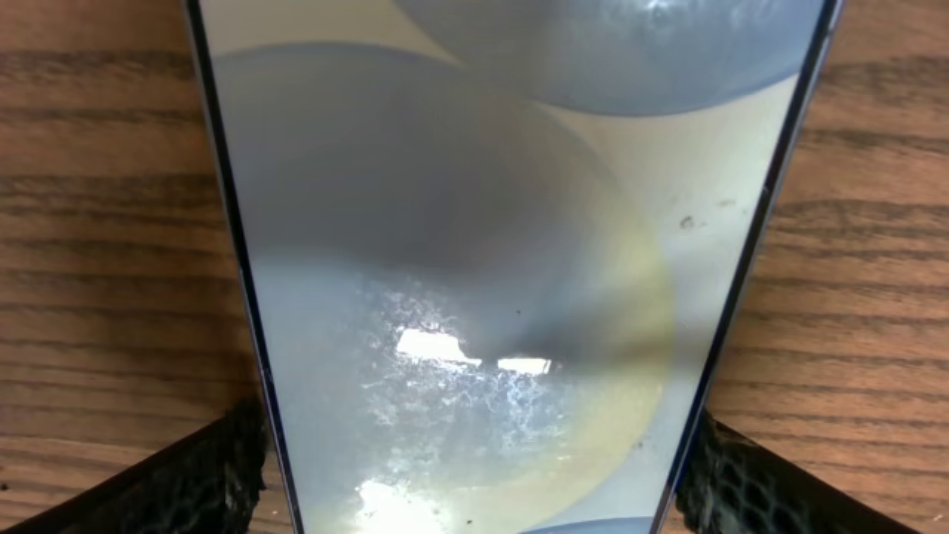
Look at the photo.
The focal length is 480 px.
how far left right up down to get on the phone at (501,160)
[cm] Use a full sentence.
Before approaching the phone at (501,160), the arm must first move 0.5 centimeters to the right and 5.6 centimeters up.

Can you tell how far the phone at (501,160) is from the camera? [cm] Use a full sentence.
The camera sees the phone at (501,160) at a depth of 6.6 centimeters.

